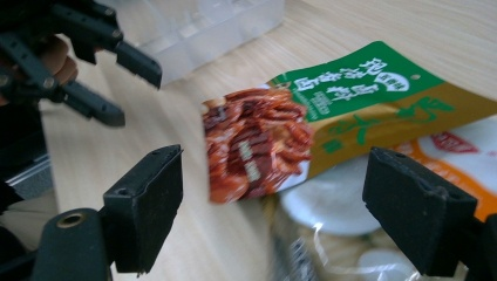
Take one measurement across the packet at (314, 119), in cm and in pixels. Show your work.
Physical size ~ 22.4 cm
Opposite edges: (209, 158), (436, 76)
Size in the image = sqrt((436 - 209)**2 + (158 - 76)**2) = 241 px
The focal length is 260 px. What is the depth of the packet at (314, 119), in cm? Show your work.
Distance from the camera = focal length * physical size / size in the image = 260 * 22.4 / 241 = 24.2 cm
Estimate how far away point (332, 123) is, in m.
0.22
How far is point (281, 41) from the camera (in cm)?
35.1
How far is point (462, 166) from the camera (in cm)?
17.6
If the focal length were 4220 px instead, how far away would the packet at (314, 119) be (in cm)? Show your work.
Distance from the camera = focal length * physical size / size in the image = 4220 * 22.4 / 241 = 392.2 cm
